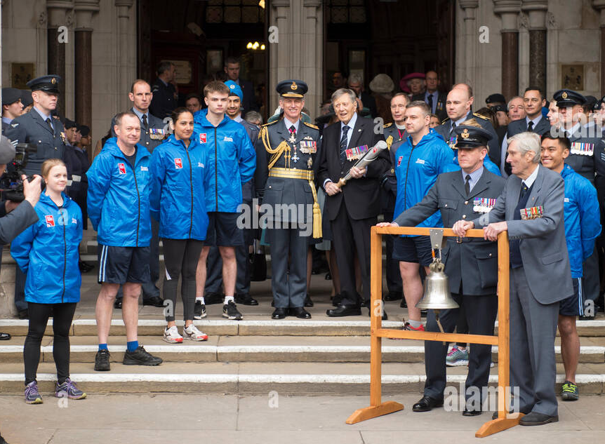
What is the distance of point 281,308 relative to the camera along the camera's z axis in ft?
30.9

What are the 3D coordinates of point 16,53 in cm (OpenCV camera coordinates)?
(-344, -203, 1401)

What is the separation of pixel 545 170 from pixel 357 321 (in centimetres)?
262

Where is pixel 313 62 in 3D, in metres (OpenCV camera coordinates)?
(0.14, -2.05, 14.99)

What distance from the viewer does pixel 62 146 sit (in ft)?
31.4

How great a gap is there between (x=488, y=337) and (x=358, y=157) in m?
2.94

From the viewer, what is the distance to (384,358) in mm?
8690

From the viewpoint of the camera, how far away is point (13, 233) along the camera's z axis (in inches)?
232

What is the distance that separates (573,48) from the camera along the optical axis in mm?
14604

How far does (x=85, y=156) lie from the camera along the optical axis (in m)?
11.4

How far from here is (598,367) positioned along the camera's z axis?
8.52m

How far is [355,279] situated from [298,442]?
320 cm

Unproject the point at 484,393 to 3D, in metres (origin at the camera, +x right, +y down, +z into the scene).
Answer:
(1.17, 1.10, 7.49)

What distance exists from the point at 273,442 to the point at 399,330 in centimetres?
112

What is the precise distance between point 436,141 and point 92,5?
23.0ft

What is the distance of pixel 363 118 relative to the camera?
980 centimetres

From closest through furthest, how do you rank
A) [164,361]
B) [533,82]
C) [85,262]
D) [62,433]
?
[62,433] < [164,361] < [85,262] < [533,82]

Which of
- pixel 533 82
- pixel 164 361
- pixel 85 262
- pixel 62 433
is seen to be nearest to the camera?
pixel 62 433

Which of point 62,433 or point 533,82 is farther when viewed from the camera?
point 533,82

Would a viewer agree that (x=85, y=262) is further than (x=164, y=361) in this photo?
Yes

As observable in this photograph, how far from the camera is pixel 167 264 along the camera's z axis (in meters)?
8.85

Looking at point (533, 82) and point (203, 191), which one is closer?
point (203, 191)

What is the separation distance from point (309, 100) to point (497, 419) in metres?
8.40
